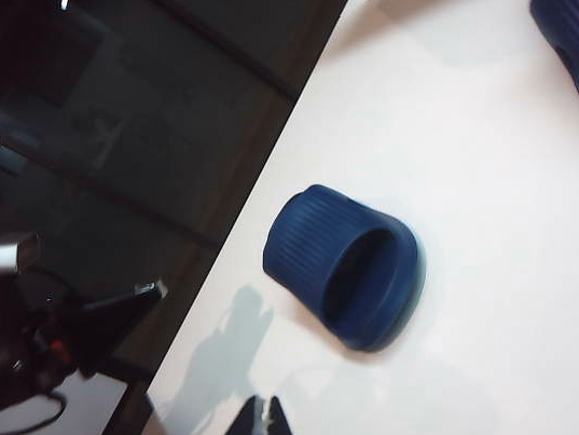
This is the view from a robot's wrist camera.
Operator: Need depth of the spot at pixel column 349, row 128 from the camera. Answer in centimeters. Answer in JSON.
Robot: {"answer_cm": 62.8}
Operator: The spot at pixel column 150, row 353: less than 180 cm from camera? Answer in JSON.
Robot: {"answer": false}
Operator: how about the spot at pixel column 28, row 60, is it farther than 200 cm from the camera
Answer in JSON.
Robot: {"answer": true}
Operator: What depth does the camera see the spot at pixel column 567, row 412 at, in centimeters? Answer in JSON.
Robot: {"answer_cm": 24.7}
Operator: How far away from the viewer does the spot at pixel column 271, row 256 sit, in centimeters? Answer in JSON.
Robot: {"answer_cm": 46.0}
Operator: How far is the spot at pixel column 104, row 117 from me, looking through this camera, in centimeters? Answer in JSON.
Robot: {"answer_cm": 275.8}
